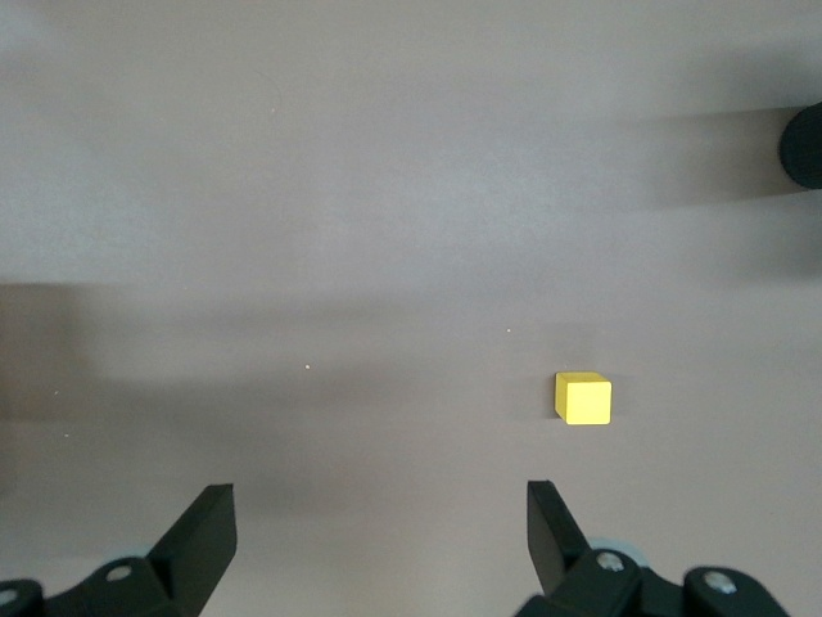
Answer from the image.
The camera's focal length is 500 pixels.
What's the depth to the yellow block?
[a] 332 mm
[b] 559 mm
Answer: b
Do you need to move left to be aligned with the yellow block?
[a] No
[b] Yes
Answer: a
